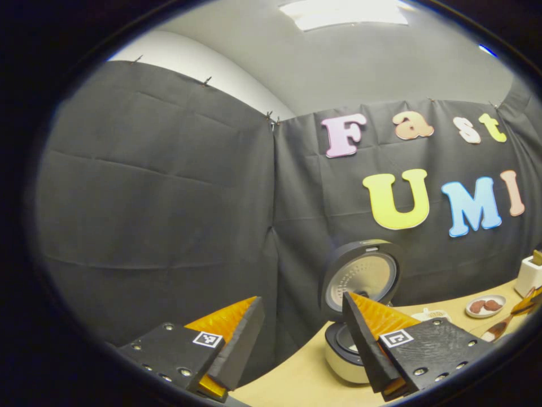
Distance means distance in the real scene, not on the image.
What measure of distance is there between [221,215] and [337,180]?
2.192ft

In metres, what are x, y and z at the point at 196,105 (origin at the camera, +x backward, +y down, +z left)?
(-0.820, -0.611, 0.453)

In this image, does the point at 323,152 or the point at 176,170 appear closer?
the point at 176,170

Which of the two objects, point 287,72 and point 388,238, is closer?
point 388,238

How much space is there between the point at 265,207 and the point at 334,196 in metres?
0.415

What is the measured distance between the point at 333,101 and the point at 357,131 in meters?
2.263

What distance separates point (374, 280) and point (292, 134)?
1196mm

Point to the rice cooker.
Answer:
(345, 361)

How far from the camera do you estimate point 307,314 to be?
0.876 meters

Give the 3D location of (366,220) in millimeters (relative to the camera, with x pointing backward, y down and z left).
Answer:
(-826, 99, -487)

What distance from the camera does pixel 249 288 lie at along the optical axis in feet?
2.691

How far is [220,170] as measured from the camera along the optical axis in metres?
0.898

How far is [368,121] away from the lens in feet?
3.174

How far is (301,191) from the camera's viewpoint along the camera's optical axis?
1.068m

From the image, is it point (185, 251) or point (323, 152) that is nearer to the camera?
point (185, 251)

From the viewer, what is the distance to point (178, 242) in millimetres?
644

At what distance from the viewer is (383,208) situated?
784 millimetres

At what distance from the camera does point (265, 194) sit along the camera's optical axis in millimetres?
1109
